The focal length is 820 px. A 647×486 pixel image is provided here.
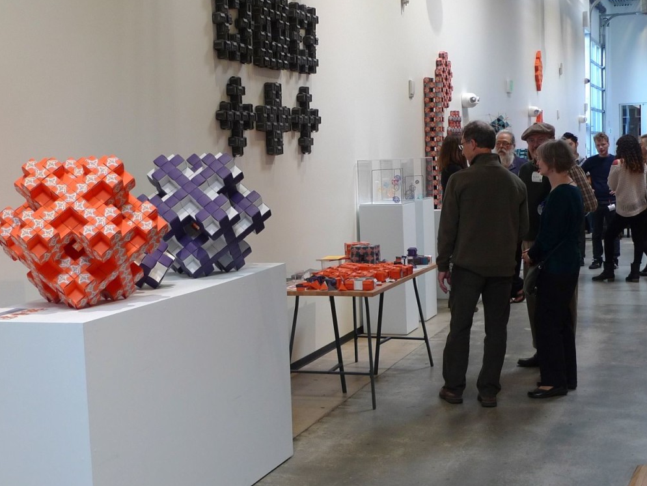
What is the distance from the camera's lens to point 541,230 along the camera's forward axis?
4484mm

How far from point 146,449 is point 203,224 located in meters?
0.97

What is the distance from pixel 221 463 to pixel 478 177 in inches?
81.0

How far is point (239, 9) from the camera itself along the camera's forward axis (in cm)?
470

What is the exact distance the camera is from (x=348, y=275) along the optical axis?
15.3 ft

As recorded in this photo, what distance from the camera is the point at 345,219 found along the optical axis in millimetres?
6274

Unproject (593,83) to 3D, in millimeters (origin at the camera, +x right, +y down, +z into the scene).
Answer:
(6992, -4125, 21350)

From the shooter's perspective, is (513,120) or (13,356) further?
(513,120)

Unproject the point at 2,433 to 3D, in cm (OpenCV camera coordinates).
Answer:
(-96, 57, 246)

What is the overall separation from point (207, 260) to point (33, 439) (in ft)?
3.55

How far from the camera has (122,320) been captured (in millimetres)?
2527

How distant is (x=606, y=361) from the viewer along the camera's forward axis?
5.41m

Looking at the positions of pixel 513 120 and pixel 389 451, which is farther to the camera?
pixel 513 120

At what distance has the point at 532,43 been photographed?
13613 millimetres

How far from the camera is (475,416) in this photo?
4.29 metres

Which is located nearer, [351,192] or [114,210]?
[114,210]

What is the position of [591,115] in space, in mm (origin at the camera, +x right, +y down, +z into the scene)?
(6831, -3238, 20959)

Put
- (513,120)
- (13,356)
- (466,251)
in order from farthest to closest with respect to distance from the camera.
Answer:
(513,120) → (466,251) → (13,356)

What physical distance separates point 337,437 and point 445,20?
6000 mm

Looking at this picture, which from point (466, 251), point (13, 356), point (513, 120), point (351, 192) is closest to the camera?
point (13, 356)

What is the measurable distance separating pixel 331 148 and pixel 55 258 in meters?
3.61

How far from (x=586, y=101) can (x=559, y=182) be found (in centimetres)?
1565

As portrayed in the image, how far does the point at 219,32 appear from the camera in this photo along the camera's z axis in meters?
4.51
